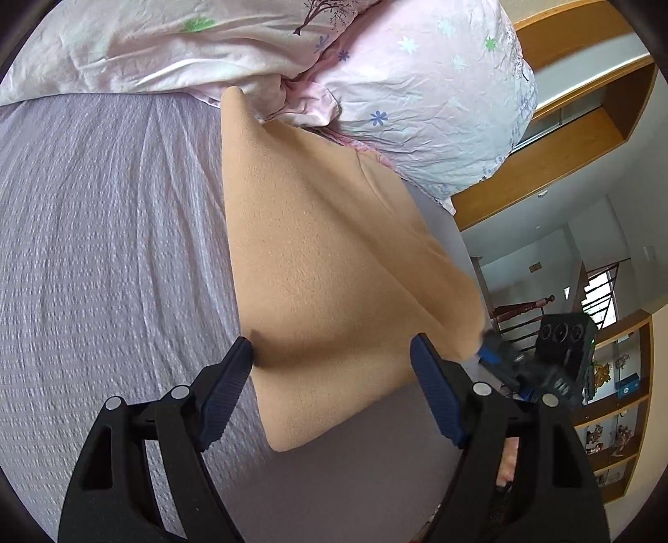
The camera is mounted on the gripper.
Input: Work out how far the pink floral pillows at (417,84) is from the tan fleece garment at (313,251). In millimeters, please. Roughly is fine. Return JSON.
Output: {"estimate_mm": 248}
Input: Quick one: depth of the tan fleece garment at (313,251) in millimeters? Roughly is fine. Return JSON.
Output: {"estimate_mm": 148}
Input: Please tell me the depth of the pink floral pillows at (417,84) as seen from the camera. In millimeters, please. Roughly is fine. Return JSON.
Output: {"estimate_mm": 229}
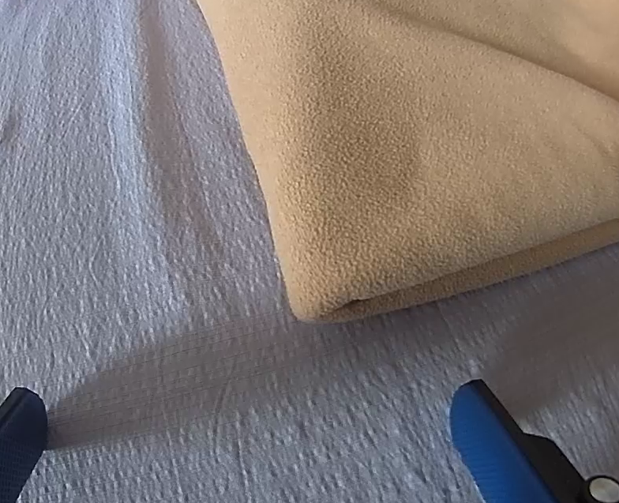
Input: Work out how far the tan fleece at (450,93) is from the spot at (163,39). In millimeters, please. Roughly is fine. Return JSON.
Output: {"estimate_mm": 143}
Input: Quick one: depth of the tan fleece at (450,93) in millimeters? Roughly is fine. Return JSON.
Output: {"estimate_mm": 127}
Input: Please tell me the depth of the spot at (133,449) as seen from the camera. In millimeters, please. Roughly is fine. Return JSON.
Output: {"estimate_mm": 104}
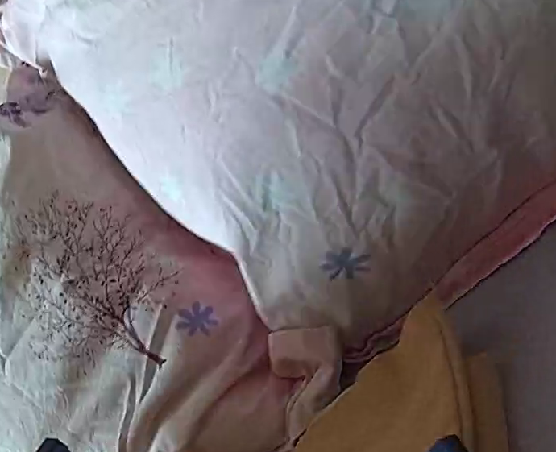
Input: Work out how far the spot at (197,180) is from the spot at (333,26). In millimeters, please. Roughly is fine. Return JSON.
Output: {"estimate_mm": 109}
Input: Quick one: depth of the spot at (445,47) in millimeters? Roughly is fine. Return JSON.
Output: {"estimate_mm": 192}
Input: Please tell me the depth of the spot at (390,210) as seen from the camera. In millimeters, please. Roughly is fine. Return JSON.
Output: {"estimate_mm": 237}
